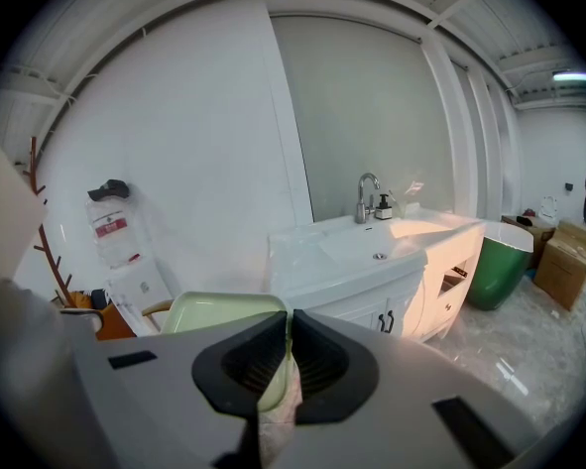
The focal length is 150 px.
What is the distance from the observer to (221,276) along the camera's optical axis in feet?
2.798

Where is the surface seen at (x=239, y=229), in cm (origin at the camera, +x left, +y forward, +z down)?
(29.2, 79.1, -2.8)

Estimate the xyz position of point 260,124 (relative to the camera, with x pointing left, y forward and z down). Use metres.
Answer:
(0.168, 0.663, -0.565)

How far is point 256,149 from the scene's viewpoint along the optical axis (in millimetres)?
695

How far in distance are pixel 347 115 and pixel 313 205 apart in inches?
25.90

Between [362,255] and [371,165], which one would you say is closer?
[362,255]

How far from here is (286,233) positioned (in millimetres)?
786

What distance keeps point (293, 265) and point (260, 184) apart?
0.468m

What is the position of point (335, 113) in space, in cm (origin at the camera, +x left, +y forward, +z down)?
(-27.4, 80.1, -78.6)

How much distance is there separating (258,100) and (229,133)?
0.764 feet

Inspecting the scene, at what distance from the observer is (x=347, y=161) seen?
0.888m

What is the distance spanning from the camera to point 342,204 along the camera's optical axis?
956 millimetres

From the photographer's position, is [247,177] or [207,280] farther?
[207,280]

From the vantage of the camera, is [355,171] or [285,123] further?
[355,171]

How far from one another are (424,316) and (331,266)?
541 mm

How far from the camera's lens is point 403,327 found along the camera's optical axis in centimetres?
47.7

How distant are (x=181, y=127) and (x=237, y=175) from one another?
451mm

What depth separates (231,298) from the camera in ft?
0.424

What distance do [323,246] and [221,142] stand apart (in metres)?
0.744

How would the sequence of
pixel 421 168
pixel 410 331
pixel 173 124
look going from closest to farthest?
pixel 410 331, pixel 173 124, pixel 421 168

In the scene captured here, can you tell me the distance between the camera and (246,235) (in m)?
0.802

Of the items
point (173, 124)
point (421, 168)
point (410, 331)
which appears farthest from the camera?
point (421, 168)

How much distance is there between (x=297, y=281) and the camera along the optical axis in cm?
40.3
